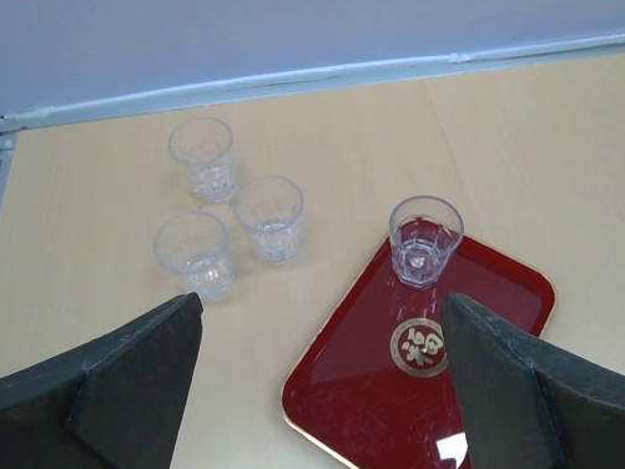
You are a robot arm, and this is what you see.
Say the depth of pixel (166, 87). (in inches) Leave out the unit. 25
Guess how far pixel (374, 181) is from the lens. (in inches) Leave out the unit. 21
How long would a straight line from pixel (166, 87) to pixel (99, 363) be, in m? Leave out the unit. 0.60
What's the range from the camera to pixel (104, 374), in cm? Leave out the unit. 9
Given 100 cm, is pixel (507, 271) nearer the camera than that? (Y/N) Y
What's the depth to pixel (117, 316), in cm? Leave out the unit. 47
